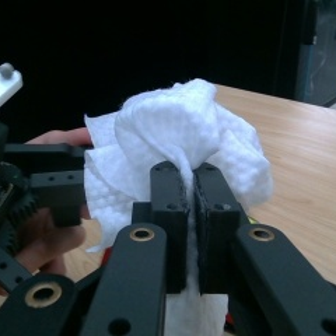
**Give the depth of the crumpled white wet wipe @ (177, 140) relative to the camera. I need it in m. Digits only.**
0.10

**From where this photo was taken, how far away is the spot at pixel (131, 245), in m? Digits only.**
0.06

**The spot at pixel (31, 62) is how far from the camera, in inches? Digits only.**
40

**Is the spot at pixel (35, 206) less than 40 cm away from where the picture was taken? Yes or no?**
yes

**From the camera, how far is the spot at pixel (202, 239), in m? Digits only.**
0.08

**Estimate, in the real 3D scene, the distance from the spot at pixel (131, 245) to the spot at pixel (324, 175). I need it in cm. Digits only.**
37

